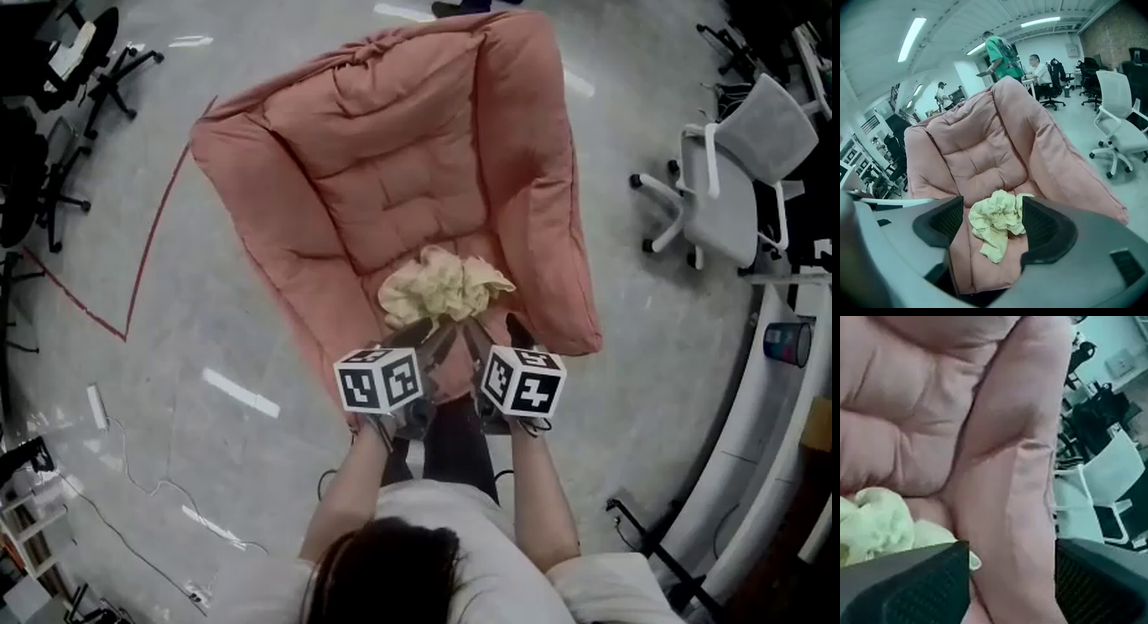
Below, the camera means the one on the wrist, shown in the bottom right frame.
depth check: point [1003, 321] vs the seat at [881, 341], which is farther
point [1003, 321]

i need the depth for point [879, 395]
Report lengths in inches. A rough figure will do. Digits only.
12

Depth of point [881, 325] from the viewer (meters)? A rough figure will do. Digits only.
0.26

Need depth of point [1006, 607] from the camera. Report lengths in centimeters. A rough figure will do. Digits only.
37

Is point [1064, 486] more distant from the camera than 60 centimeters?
Yes

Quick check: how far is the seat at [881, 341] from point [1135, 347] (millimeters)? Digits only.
5311

